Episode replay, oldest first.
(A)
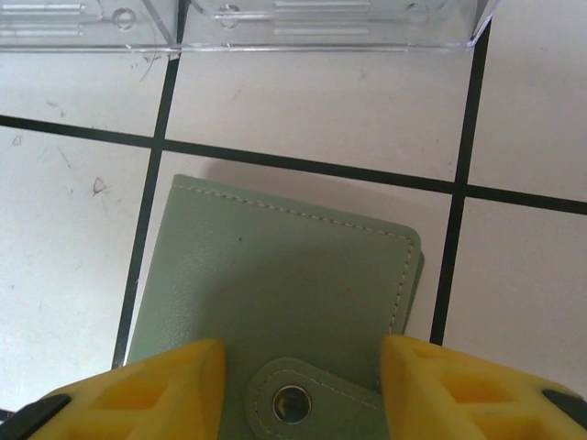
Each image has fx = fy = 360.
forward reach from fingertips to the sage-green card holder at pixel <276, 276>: 0.5 inches
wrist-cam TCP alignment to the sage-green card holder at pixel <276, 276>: 0.3 inches to the left and 0.7 inches up
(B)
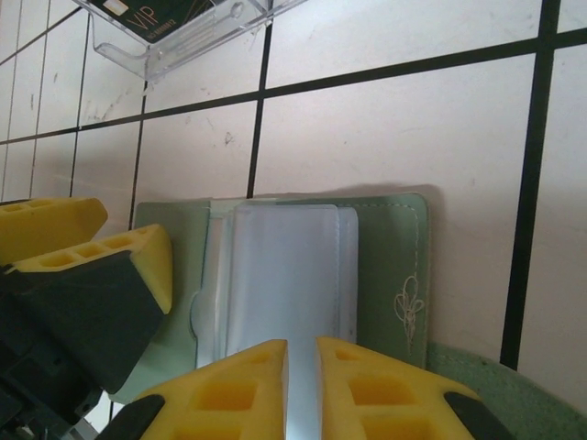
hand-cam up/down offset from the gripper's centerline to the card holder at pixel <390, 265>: 0.5 inches up
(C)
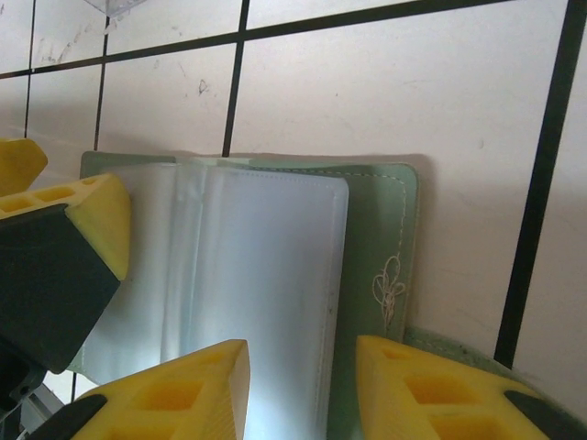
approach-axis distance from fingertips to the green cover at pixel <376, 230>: 0.8 inches
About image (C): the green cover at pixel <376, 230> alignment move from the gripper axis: 0.8 inches to the right and 1.0 inches up
